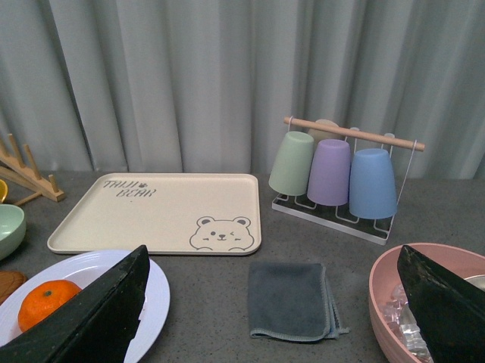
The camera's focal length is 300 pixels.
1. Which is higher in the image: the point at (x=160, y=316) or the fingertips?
The fingertips.
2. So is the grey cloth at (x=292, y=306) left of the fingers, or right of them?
Right.
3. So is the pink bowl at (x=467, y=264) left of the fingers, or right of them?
Right.
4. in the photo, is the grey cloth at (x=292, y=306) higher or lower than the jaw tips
Lower.
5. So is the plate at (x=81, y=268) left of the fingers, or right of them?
Left.
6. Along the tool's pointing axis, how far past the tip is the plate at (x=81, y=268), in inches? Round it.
10 inches.
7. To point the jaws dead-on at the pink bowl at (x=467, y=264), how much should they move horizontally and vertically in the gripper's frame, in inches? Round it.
Right 11 inches / down 9 inches.
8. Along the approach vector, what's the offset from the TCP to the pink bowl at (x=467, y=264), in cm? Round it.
21 centimetres.
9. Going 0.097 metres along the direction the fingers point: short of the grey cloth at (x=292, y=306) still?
Yep.
